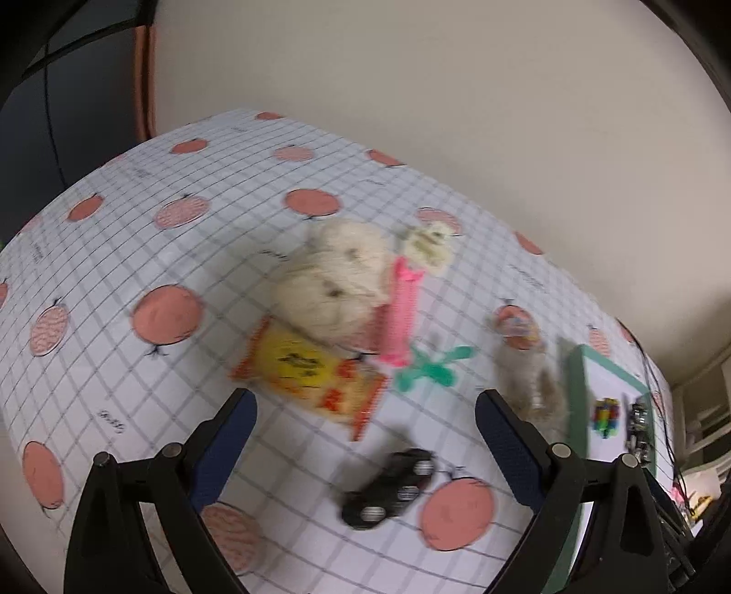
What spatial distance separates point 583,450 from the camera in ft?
0.629

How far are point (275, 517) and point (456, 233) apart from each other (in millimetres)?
380

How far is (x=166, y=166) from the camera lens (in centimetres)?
31.7

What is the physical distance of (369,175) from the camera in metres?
0.400

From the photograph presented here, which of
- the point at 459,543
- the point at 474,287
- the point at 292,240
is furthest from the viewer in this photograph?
the point at 474,287

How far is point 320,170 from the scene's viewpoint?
376mm

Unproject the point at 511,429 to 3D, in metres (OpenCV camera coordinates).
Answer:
(0.049, 0.038, 0.079)

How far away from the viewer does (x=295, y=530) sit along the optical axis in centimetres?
14.1

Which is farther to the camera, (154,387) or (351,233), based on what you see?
(351,233)

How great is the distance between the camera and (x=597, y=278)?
408 mm

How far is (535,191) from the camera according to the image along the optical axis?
392 mm

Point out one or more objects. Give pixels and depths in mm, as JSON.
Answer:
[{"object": "pink comb", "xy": [402, 311], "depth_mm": 230}, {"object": "black toy car", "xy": [389, 489], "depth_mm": 147}, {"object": "yellow snack packet", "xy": [310, 373], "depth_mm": 181}]

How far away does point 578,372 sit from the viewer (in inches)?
9.98

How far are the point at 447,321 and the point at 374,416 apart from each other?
124mm

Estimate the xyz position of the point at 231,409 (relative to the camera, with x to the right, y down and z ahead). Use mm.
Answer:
(-47, 33, 88)

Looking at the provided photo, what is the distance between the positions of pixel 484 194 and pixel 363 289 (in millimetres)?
369

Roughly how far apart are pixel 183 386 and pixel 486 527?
26.3cm

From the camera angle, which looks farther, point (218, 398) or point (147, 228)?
point (147, 228)
